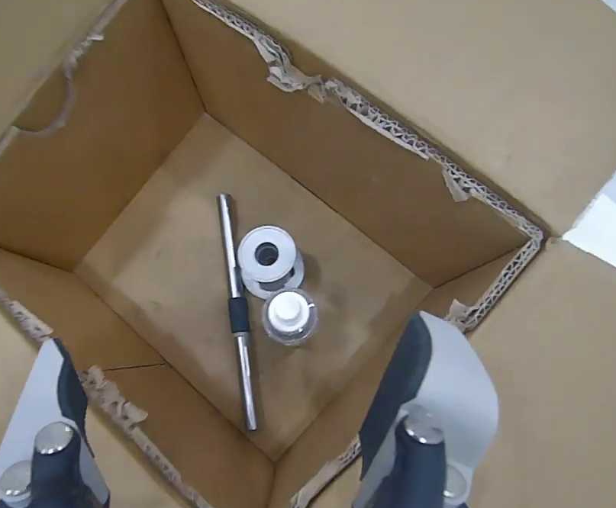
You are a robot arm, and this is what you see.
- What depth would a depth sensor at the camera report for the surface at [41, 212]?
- 0.280 metres
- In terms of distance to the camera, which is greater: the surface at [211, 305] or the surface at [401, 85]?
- the surface at [211, 305]
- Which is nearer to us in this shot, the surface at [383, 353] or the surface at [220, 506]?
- the surface at [220, 506]
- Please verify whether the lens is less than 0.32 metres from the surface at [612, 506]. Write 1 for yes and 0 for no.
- 1
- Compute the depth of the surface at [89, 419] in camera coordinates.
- 0.178 metres
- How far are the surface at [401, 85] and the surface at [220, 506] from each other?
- 0.255 metres
